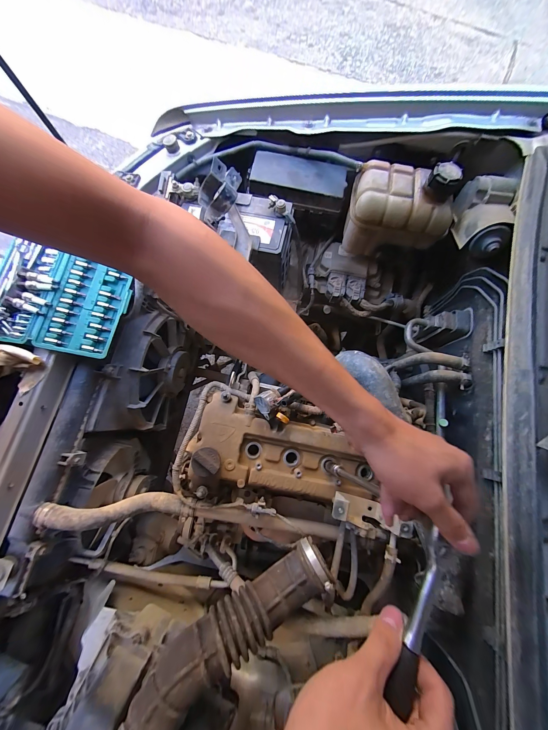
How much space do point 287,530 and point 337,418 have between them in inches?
16.61

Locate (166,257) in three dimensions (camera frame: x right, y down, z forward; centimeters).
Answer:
(-8.6, -8.6, 19.8)

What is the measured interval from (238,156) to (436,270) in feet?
1.862

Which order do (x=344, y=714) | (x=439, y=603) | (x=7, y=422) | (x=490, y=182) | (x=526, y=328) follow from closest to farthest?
(x=344, y=714) < (x=526, y=328) < (x=439, y=603) < (x=7, y=422) < (x=490, y=182)

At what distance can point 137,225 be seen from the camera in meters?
0.188

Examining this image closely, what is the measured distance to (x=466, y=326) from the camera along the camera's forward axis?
1.802ft

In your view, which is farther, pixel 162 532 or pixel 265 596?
pixel 162 532

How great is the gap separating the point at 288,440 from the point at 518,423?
35.5 cm

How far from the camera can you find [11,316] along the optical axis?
1.532 feet

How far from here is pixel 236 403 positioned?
0.541 metres

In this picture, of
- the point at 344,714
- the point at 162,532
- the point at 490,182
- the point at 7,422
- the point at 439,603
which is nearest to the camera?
the point at 344,714

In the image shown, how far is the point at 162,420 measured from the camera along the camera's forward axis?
2.335ft

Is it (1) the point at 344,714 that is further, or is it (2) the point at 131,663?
(2) the point at 131,663

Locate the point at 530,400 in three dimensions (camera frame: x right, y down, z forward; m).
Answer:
(0.309, 0.043, 0.300)

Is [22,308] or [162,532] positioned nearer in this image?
[22,308]

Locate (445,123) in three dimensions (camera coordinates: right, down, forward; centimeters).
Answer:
(34.1, -48.2, 49.7)

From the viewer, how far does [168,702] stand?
0.325 meters

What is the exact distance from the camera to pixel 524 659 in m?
0.247

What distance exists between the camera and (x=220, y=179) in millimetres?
490

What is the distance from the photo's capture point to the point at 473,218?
19.20 inches

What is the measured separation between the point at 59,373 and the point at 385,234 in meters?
0.719

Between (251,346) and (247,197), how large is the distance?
445 millimetres

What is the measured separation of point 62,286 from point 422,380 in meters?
0.754
